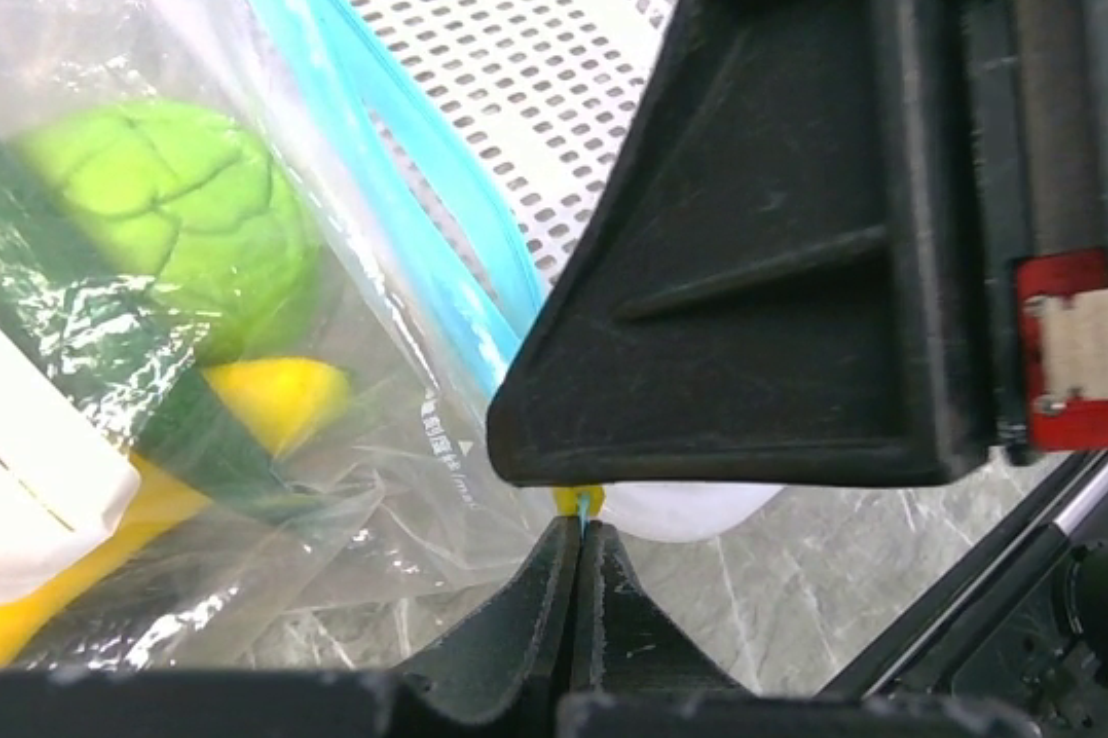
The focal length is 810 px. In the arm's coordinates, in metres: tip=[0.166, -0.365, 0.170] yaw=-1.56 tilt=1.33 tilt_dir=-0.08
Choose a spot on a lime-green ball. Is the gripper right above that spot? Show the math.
Lime-green ball: at (181, 196)
Where the gripper would land: (587, 538)
Error right in the image ≈ -0.087 m
Error up in the image ≈ 0.075 m
Image right, in the arm's axes = (cos(yaw), sin(yaw)) = (cos(-1.56), sin(-1.56)) = (0.011, -1.000)
Image up, in the arm's axes = (-sin(yaw), cos(yaw)) = (1.000, 0.011)
Move = error right × image right + error up × image up = -0.087 × (0.011, -1.000) + 0.075 × (1.000, 0.011) = (0.074, 0.088) m
Target = tip + move = (0.166, -0.365) + (0.074, 0.088) = (0.240, -0.277) m
Distance to move = √(0.074² + 0.088²) = 0.115 m
Lined up (within 0.02 m)? 0.115 ≥ 0.02, so no
